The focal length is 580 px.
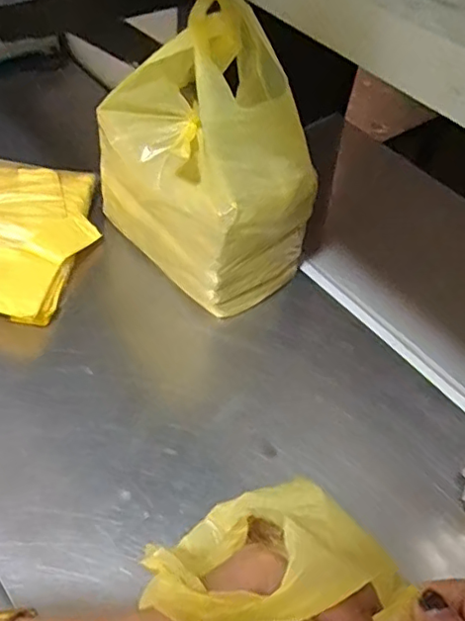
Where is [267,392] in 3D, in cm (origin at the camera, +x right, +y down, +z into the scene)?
(3.9, 9.1, 64.8)

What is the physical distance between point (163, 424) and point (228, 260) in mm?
188

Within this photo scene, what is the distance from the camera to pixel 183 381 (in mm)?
652

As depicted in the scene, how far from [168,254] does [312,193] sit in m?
0.17

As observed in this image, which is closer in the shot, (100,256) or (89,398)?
(89,398)

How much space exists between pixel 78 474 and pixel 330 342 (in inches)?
12.22

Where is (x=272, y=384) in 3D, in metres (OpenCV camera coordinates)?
(0.045, 0.083, 0.655)

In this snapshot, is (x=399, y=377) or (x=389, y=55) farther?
(x=399, y=377)

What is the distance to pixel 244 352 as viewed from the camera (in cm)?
68.1

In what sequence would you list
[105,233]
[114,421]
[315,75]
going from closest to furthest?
[114,421] < [105,233] < [315,75]

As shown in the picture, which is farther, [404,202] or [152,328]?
[404,202]

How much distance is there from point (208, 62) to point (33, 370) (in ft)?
1.19

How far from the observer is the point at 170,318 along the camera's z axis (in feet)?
2.28

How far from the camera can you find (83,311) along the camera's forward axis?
67.8 cm

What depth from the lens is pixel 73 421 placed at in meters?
0.60

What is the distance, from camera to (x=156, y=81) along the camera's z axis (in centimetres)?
61.3

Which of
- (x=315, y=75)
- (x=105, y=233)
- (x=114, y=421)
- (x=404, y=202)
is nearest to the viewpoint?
(x=114, y=421)

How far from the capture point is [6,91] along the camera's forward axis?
99.0 cm

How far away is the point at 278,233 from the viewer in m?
0.64

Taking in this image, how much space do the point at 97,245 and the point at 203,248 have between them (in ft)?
0.62

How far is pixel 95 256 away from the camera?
73.0 centimetres

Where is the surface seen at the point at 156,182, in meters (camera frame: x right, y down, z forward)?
(-0.080, -0.135, 0.610)

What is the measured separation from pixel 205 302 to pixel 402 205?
0.52 metres
